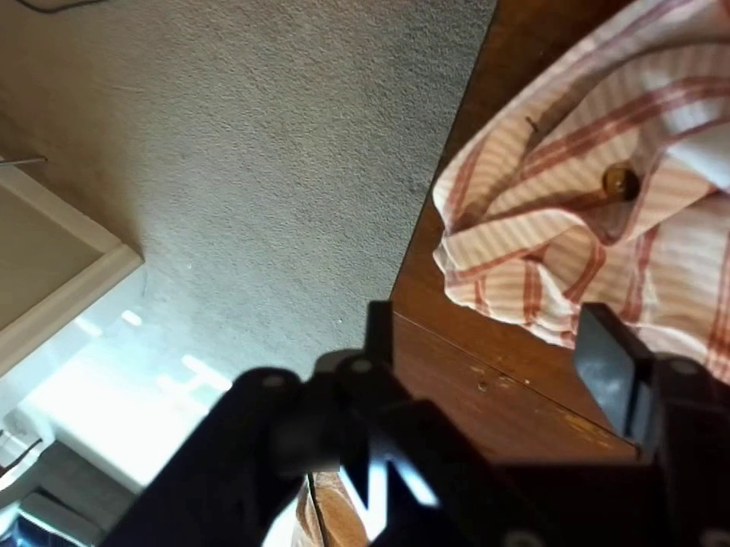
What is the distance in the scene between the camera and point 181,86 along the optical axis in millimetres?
1428

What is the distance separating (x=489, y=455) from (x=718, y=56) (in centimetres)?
32.2

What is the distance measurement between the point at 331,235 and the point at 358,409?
4.517 feet

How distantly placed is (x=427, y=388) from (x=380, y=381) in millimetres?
303

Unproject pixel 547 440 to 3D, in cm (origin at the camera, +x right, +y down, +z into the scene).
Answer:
(12.6, 11.5, 38.0)

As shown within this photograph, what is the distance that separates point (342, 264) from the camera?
152.7 centimetres

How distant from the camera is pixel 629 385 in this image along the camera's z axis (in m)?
0.130

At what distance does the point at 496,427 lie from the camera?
40.1 centimetres

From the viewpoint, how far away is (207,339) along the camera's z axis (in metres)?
2.205

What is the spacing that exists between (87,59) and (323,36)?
804 millimetres

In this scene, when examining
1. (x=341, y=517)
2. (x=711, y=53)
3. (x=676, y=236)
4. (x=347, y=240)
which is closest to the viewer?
(x=711, y=53)

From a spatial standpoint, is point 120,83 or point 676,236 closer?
point 676,236

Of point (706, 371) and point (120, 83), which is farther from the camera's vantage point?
point (120, 83)

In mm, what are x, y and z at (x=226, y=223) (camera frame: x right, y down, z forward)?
(-415, -149, 1685)

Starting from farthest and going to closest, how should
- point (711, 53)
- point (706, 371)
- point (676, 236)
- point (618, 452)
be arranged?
1. point (618, 452)
2. point (676, 236)
3. point (711, 53)
4. point (706, 371)

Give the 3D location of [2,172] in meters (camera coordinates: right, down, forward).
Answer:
(-1.359, -0.381, 2.138)

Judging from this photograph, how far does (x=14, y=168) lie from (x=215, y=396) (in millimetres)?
1205

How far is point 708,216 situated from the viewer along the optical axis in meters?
0.196

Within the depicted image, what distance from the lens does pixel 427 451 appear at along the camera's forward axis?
0.088m

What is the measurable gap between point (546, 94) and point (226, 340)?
201.7 cm

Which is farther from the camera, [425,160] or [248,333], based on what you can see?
[248,333]

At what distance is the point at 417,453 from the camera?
88 mm

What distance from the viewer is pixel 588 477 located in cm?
9.1
